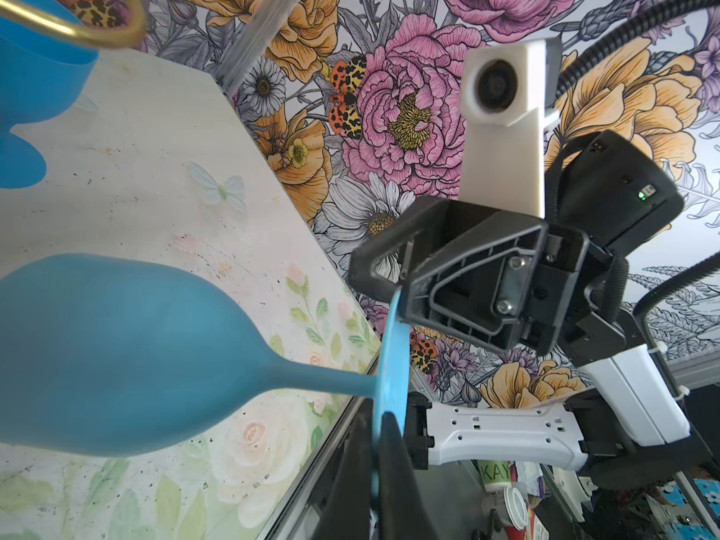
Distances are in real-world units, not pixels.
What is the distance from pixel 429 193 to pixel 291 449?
0.507 metres

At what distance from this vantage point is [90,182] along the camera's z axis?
40.1cm

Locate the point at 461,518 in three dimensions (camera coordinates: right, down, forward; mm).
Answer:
(210, 475, 627)

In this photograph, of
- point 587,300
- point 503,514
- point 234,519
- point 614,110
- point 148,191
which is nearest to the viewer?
point 587,300

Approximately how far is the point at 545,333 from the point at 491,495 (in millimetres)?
741

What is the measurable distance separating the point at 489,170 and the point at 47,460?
401 millimetres

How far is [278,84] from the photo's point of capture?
0.721 meters

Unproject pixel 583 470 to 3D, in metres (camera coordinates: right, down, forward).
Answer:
(0.284, 0.237, 0.377)

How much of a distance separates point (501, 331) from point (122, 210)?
1.555 ft

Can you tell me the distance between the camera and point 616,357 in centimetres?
27.7

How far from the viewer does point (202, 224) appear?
49.6cm

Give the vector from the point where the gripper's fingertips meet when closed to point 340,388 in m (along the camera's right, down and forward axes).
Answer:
(-0.011, -0.006, 0.021)

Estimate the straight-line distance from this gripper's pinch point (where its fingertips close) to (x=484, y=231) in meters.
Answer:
0.091

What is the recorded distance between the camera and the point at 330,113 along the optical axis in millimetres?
689

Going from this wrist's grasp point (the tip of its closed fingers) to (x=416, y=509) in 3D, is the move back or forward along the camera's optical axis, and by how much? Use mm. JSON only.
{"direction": "back", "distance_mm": 34}

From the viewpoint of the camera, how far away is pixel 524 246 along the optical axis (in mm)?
139

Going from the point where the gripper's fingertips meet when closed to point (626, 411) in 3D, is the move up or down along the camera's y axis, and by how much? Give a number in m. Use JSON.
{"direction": "down", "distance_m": 0.095}

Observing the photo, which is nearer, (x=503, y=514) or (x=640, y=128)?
(x=640, y=128)

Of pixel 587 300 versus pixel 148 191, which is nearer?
pixel 587 300

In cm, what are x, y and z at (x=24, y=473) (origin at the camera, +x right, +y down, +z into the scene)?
(-26.5, 15.1, 26.1)

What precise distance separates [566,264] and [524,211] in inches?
1.29

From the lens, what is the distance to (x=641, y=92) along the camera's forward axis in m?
0.464

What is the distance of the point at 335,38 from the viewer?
63.8 centimetres

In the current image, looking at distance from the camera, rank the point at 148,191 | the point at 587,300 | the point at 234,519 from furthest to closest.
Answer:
1. the point at 148,191
2. the point at 234,519
3. the point at 587,300

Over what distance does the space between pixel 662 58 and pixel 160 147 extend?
0.810 metres

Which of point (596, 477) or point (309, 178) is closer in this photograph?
point (596, 477)

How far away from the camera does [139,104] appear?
51.1cm
